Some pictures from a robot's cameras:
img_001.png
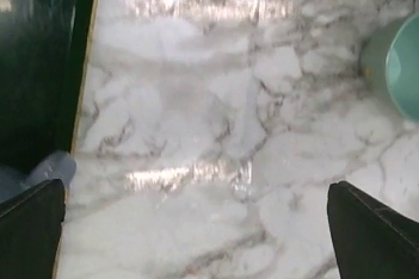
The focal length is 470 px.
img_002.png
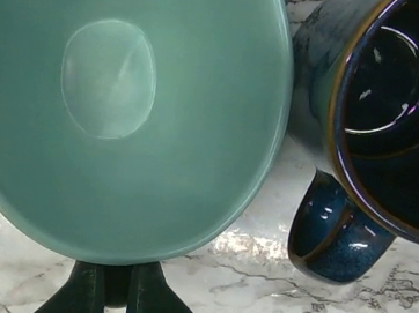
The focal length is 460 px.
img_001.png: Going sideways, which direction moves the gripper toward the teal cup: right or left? Right
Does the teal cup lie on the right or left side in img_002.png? Left
